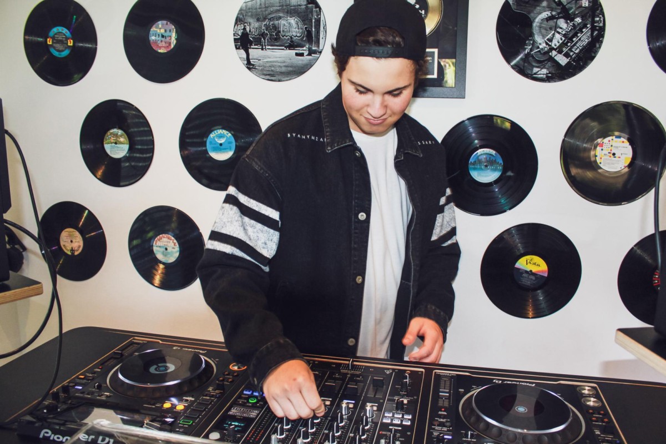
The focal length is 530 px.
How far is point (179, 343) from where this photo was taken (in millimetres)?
1302

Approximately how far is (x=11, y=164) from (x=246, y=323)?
2.13 metres

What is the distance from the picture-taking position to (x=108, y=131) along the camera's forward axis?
247 centimetres

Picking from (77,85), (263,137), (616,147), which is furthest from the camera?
(77,85)

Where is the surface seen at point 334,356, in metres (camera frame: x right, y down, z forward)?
(0.00, 0.30, 1.21)

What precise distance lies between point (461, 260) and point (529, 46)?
88 centimetres

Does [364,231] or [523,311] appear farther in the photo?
[523,311]

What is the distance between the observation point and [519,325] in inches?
87.4

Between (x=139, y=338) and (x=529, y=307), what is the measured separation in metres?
1.55

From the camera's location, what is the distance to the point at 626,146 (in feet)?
6.69

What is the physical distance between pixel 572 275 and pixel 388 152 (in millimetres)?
1025

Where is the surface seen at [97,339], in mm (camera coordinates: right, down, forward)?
(-594, 296, 1341)

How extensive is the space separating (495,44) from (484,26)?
0.26ft

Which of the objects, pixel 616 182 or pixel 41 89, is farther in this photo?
pixel 41 89

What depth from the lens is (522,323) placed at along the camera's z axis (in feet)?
7.27

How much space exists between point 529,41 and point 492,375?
1.42m

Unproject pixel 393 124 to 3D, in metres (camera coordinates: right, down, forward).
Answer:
(0.18, -0.29, 1.60)

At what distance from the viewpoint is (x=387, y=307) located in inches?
66.1

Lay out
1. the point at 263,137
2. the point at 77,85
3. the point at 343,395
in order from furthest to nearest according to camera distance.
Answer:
the point at 77,85
the point at 263,137
the point at 343,395

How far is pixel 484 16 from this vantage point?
2.05 m

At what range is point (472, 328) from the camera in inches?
88.6

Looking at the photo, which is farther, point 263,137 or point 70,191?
point 70,191

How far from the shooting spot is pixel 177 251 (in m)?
2.46
